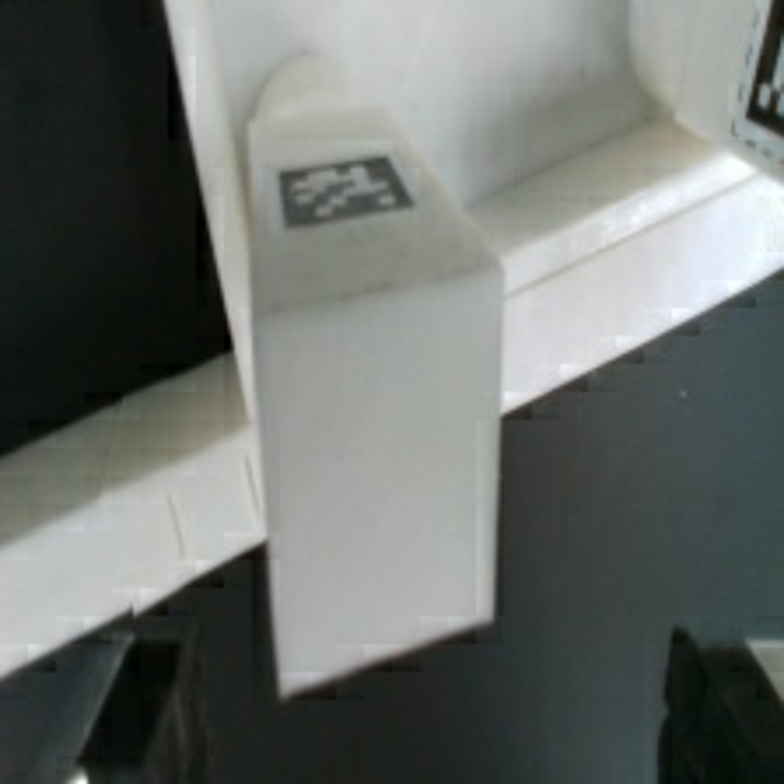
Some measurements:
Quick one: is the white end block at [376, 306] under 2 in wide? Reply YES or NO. YES
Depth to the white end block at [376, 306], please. 0.065 m
